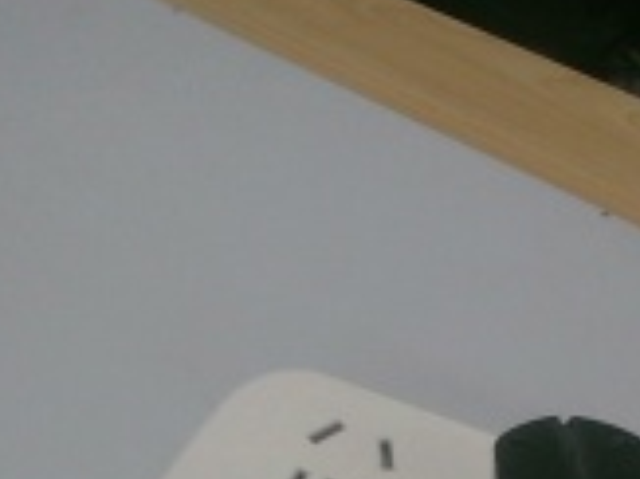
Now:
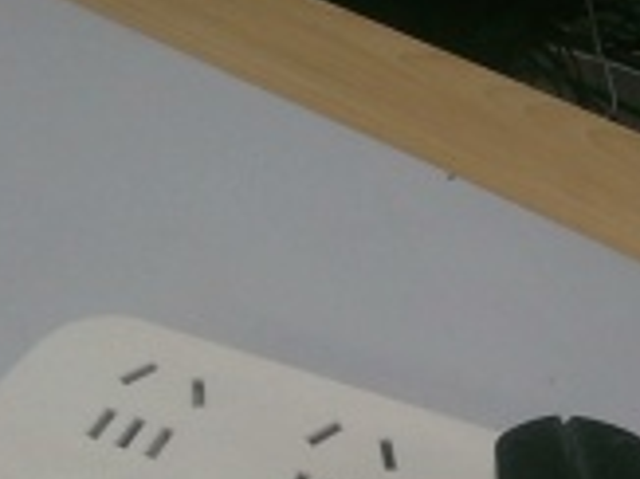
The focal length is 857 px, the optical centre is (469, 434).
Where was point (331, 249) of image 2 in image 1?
[488, 290]
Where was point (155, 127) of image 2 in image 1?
[308, 161]
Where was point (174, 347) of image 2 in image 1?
[359, 404]
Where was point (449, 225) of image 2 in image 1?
[605, 267]
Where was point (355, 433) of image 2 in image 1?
out of view
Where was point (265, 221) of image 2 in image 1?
[420, 261]
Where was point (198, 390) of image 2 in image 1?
[385, 451]
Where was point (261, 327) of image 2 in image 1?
[422, 373]
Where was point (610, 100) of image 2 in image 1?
out of view
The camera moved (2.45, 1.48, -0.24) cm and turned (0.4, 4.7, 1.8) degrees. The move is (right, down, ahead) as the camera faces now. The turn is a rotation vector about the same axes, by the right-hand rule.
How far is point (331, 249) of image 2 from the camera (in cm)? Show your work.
In image 1: (488, 290)
Lens distortion: small
Corrected for the turn = (488, 290) rotated by (-0.4, -4.7, -1.8) degrees = (413, 296)
Parallax in x = 413 - 331 = 82 px
Pixels from centre = 413 - 469 = -56 px
Depth = (focal length * move right - pixels from centre * move ahead) / parallax = (857 * 2.45 - (-56) * (-0.24)) / 82 = (2099.65 - 13.44) / 82 = 2086.21 / 82 = 25.4 cm
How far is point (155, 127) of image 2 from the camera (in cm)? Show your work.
In image 1: (308, 161)
Lens distortion: small
Corrected for the turn = (308, 161) rotated by (-0.4, -4.7, -1.8) degrees = (226, 169)
Parallax in x = 226 - 155 = 71 px
Pixels from centre = 226 - 469 = -243 px
Depth = (focal length * move right - pixels from centre * move ahead) / parallax = (857 * 2.45 - (-243) * (-0.24)) / 71 = (2099.65 - 58.32) / 71 = 2041.33 / 71 = 28.8 cm
